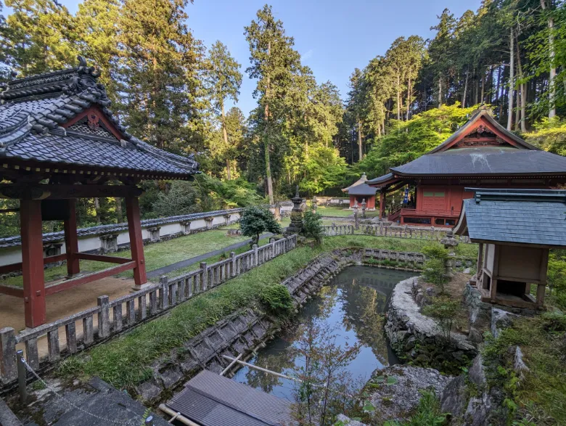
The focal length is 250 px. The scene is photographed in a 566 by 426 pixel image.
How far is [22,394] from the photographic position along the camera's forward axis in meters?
3.47

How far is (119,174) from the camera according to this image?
5383 millimetres

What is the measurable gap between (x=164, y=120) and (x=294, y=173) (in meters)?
19.7

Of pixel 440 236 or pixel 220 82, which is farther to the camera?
pixel 220 82

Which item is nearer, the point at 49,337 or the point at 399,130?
the point at 49,337

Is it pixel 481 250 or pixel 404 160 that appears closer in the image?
pixel 481 250

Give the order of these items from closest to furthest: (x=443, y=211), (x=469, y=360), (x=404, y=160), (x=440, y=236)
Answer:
(x=469, y=360), (x=440, y=236), (x=443, y=211), (x=404, y=160)

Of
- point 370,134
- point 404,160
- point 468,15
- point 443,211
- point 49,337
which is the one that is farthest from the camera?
point 370,134

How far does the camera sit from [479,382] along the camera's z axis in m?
3.45

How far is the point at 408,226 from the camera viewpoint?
1677 centimetres

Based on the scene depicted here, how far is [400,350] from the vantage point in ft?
21.3

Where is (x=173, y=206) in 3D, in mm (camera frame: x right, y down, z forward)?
(-7755, -464, 18062)

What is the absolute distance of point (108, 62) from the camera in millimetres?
18672

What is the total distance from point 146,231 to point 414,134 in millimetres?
23772

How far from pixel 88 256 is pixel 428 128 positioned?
87.5ft

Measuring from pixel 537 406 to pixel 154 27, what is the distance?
25336 millimetres

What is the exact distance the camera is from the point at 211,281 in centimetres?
718

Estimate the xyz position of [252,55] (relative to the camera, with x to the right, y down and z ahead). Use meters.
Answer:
(-2.68, -14.02, 22.64)

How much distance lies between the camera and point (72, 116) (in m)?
4.98

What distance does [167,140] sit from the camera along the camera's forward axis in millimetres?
19469

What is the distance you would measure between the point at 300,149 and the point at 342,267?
22621 millimetres

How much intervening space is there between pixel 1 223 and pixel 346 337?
18369 millimetres

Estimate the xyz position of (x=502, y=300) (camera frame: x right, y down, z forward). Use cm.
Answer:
(466, 186, 540)
